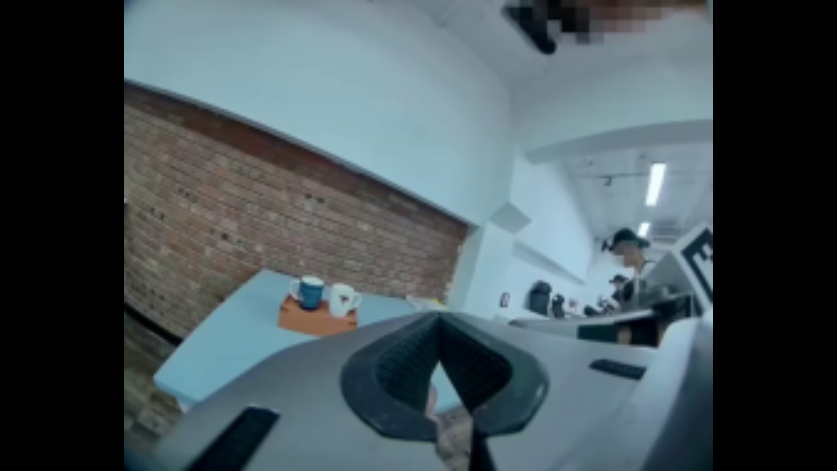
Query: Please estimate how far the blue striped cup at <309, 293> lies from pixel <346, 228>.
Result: 52.6 centimeters
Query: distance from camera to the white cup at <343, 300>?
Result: 50.6 centimeters
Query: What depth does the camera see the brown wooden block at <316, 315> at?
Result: 46.1 centimeters
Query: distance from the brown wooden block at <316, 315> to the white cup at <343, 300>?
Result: 9.5 centimeters
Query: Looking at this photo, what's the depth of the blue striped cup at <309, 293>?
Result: 45.9 centimeters
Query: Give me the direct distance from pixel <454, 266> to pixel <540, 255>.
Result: 131.5 centimeters
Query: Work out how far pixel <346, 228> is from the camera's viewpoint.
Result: 93.3 centimeters
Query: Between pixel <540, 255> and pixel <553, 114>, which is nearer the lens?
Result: Pixel <553, 114>
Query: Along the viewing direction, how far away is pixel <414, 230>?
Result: 113.0 centimeters
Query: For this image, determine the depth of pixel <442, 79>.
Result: 98.2 centimeters
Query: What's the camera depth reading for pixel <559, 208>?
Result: 197.7 centimeters
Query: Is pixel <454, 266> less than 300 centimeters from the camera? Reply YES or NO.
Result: YES
